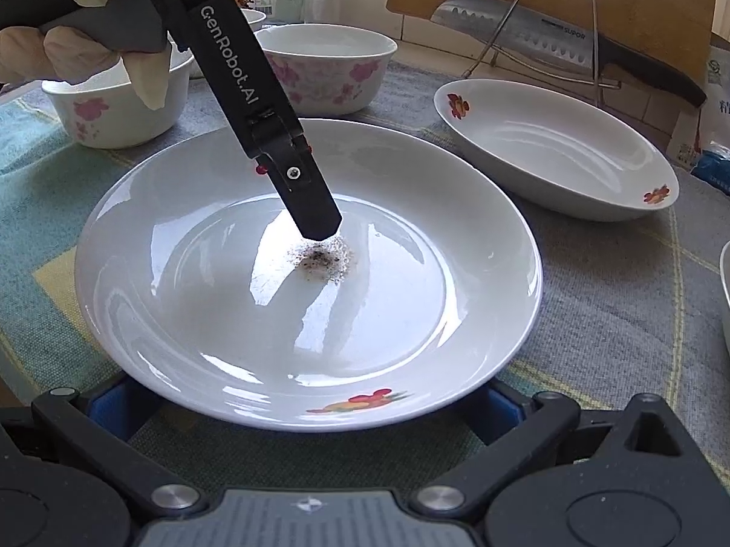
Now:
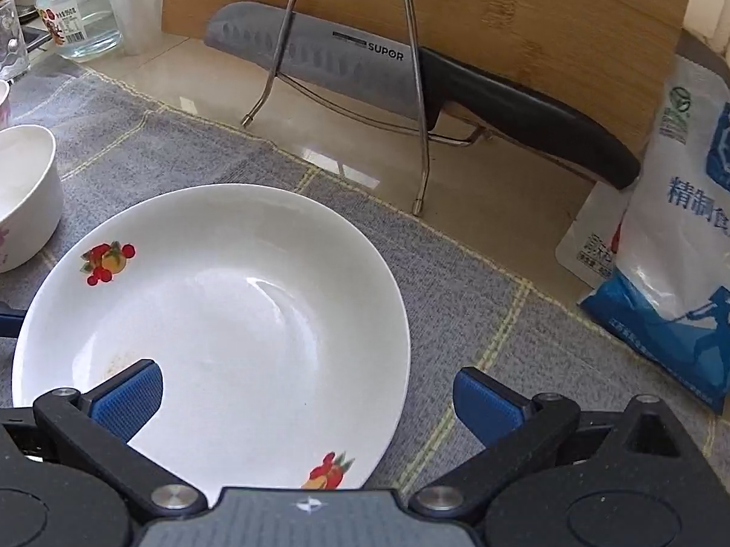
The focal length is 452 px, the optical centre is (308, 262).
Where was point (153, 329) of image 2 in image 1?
[503, 149]
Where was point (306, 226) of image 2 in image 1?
[571, 106]
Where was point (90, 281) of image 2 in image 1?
[452, 115]
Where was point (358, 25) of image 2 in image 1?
[554, 18]
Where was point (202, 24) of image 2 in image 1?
[432, 6]
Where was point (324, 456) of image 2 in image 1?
[645, 195]
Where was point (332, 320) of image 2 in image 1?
[603, 150]
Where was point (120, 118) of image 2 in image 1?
hidden
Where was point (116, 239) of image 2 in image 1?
[460, 96]
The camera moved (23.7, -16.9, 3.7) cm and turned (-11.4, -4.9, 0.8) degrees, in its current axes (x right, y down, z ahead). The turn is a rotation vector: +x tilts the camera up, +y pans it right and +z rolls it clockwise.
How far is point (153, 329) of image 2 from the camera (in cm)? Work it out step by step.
In image 1: (503, 149)
Lens distortion: too large to triangulate
Depth by eye ≈ 21.7 cm
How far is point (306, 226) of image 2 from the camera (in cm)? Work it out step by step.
In image 1: (571, 106)
Lens distortion: too large to triangulate
Depth by eye ≈ 22.0 cm
